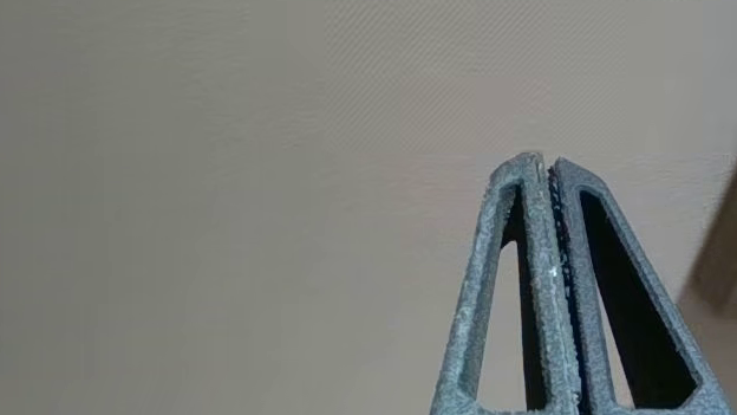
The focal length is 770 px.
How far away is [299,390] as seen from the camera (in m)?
0.29

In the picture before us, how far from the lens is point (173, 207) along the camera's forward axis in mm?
239

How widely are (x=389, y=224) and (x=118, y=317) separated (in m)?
0.10

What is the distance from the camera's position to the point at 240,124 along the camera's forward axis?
0.733 feet

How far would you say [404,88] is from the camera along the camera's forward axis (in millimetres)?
218

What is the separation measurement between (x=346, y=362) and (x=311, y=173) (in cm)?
8.4

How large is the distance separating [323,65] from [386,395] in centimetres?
14.0

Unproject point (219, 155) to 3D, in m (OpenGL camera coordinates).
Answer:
(-0.041, 0.015, -0.229)

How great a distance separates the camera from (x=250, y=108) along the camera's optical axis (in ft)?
0.72

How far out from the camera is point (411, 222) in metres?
0.25

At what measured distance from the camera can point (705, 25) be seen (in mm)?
208

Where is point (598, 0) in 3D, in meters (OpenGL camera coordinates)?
(0.063, 0.057, -0.204)

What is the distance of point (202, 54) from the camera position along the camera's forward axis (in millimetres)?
210

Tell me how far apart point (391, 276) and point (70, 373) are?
0.12 meters

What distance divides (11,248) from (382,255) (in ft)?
0.36

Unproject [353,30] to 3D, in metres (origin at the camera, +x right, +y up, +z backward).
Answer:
(-0.003, 0.047, -0.207)

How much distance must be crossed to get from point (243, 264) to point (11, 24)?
0.09 meters

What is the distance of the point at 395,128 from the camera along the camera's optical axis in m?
0.23
